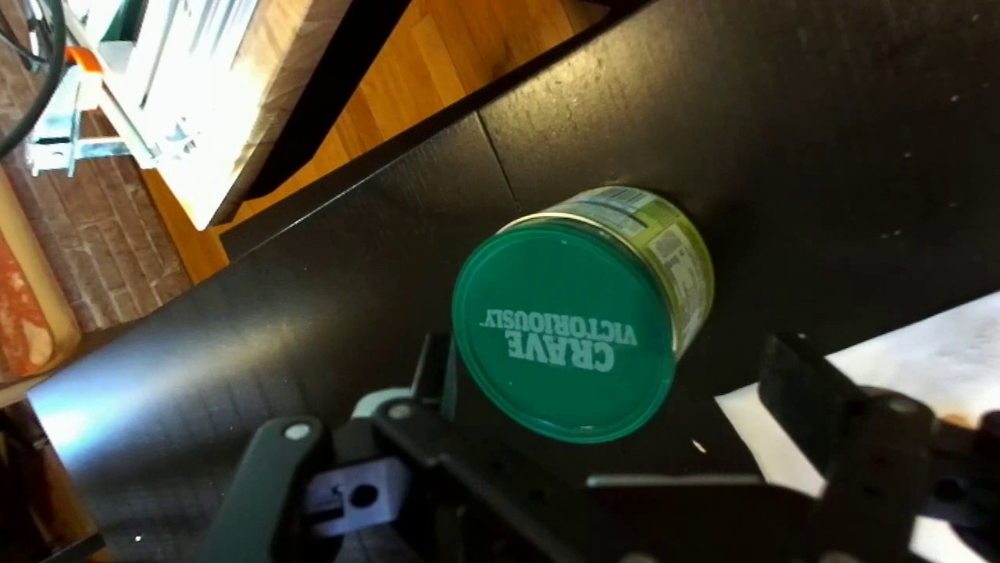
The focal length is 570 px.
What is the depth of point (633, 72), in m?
0.239
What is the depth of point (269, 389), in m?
0.480
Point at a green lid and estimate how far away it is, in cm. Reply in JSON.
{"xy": [560, 313], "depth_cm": 21.0}
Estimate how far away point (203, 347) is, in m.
0.519
